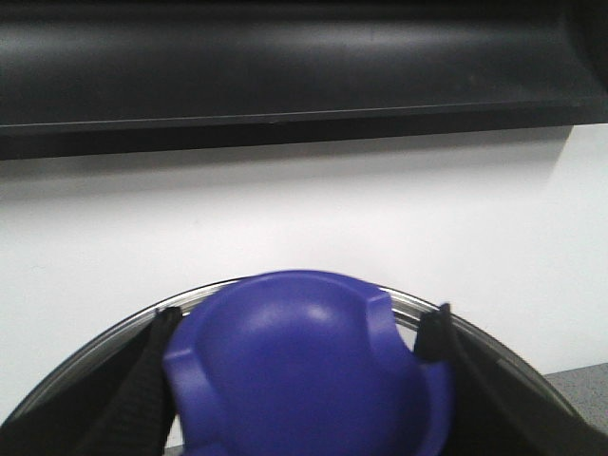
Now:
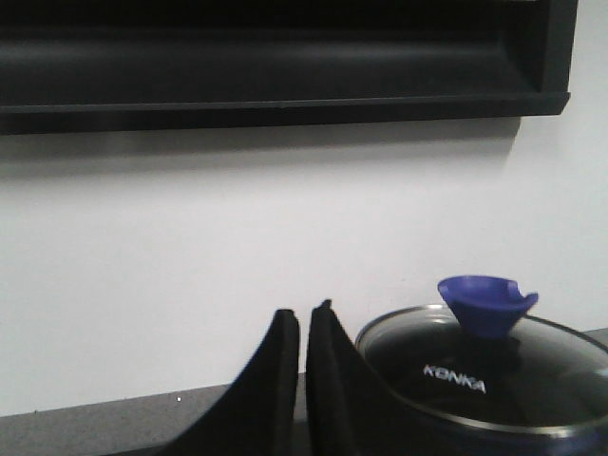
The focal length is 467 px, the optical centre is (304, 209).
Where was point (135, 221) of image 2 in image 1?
[87, 256]
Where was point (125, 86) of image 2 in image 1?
[55, 95]
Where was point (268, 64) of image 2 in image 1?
[254, 57]
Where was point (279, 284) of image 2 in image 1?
hidden
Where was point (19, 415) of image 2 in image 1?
out of view
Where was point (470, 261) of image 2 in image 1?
[499, 289]
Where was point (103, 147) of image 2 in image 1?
[38, 166]
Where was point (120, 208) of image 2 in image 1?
[66, 241]
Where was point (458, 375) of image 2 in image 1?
out of view
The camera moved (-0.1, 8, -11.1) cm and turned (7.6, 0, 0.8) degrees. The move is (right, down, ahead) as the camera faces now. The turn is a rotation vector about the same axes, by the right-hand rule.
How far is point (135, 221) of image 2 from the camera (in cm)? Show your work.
Same point in image 1: (87, 256)
Lens distortion: small
With the camera's turn undone = (87, 256) rotated by (-7.6, 0, -0.8) degrees = (83, 323)
Parallax in y = 323 − 221 = 102 px
Pixels from centre = 323 − 209 = 114 px
Depth = (focal length × move down − pixels from centre × move ahead) ÷ parallax = (467 × 8 − 114 × (-11.1)) ÷ 102 = (3736 − (-1265.4)) ÷ 102 = 5001.4 ÷ 102 = 49.0 cm
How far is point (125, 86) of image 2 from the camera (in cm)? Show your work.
Same point in image 1: (55, 95)
Lens distortion: small
With the camera's turn undone = (55, 95) rotated by (-7.6, 0, -0.8) degrees = (59, 162)
Parallax in y = 162 − 86 = 76 px
Pixels from centre = 162 − 209 = -47 px
Depth = (focal length × move down − pixels from centre × move ahead) ÷ parallax = (467 × 8 − (-47) × (-11.1)) ÷ 76 = (3736 − 521.7) ÷ 76 = 3214.3 ÷ 76 = 42.3 cm
